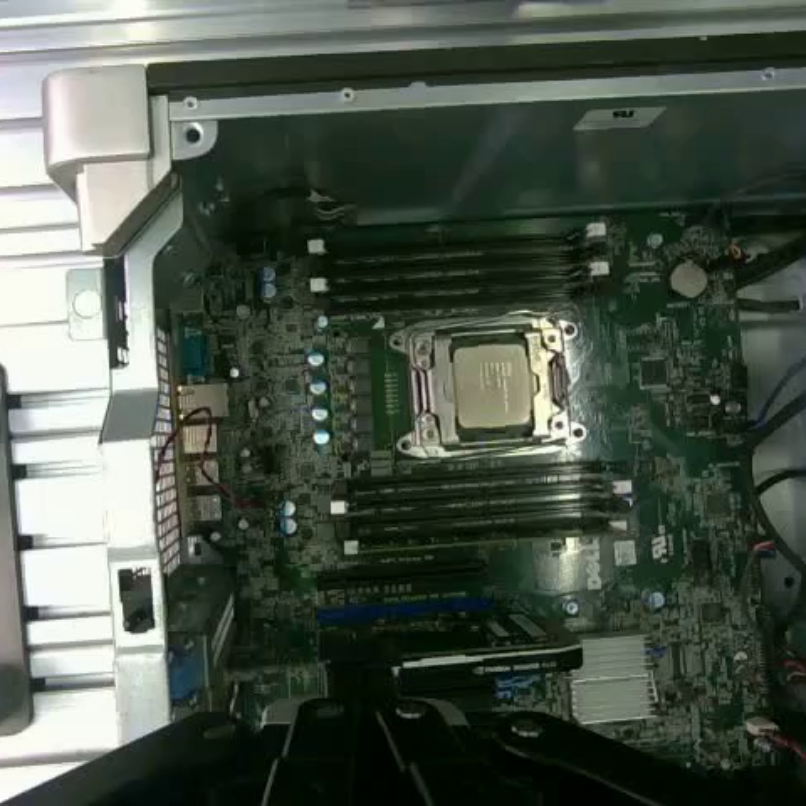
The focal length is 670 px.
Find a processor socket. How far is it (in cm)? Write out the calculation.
Pixel: (487, 376)
Opposite edges: (411, 390), (566, 380)
Size in pixels = √((566 - 411)² + (390 - 380)²) = 155 px
Actual size ≈ 8.3 cm
Depth = focal length · actual size / size in pixels = 670 · 8.3 / 155 = 35.9 cm
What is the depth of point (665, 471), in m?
0.36
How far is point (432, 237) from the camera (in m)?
0.36
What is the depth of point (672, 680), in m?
0.36
